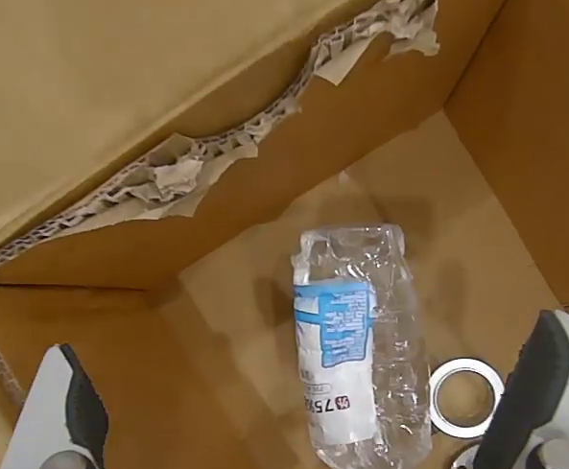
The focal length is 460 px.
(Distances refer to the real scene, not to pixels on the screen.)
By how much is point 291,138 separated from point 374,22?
0.203 feet

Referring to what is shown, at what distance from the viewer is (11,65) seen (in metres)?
0.136

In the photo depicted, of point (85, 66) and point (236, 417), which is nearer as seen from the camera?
point (85, 66)

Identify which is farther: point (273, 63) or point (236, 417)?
point (236, 417)

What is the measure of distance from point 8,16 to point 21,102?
0.022 meters

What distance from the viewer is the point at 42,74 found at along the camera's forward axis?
13.9 cm

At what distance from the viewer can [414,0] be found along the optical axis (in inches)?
6.06

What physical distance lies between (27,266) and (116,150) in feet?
0.188

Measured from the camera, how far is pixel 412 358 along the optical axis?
257mm

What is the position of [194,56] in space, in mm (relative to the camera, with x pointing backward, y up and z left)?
(-144, 51, 26)

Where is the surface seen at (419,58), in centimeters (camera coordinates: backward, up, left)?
(-19.5, 7.1, -5.5)

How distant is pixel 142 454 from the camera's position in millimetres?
188

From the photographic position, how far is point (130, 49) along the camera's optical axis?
0.462ft

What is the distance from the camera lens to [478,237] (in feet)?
0.929

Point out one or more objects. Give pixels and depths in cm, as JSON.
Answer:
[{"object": "bottle", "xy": [354, 385], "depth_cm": 23.7}, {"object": "open box", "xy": [201, 30], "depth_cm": 14.2}]

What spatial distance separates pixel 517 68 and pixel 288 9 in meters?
0.116

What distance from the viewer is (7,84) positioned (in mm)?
138

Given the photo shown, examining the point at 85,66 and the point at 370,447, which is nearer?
the point at 85,66
